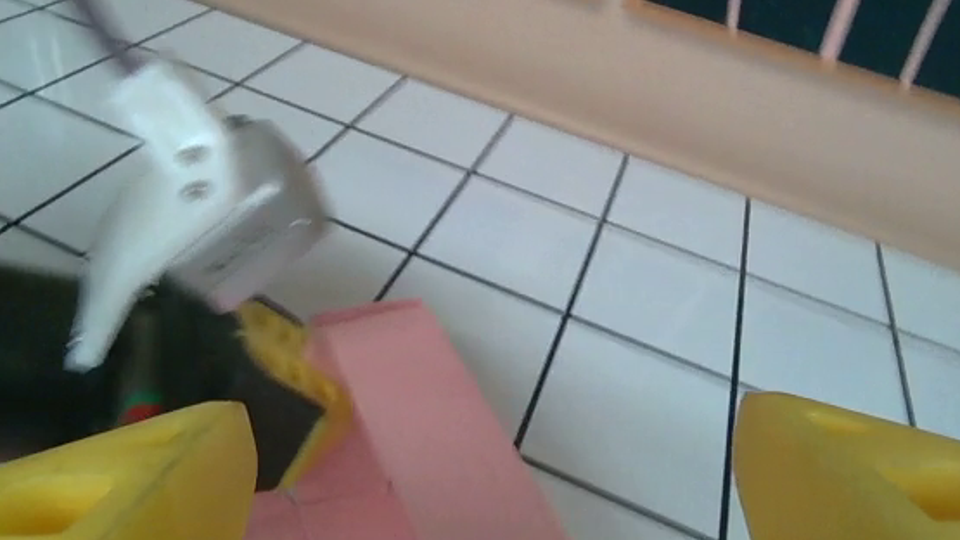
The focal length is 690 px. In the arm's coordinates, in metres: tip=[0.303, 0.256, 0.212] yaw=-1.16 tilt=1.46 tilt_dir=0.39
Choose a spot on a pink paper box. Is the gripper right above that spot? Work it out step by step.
Pink paper box: at (429, 504)
Spot straight below the gripper: below the picture
Error right in the picture ≈ 0.003 m
Error up in the picture ≈ 0.049 m
Picture right, in the arm's axes = (cos(yaw), sin(yaw)) = (cos(-1.16), sin(-1.16)) = (0.399, -0.917)
Picture up, in the arm's axes = (-sin(yaw), cos(yaw)) = (0.917, 0.399)
Move = error right · picture right + error up · picture up = 0.003 · (0.399, -0.917) + 0.049 · (0.917, 0.399) = (0.046, 0.017) m
Goal = tip + move = (0.303, 0.256) + (0.046, 0.017) = (0.349, 0.273) m
Length of the move = √(0.046² + 0.017²) = 0.049 m
Lined up (within 0.02 m)? 0.049 ≥ 0.02, so no
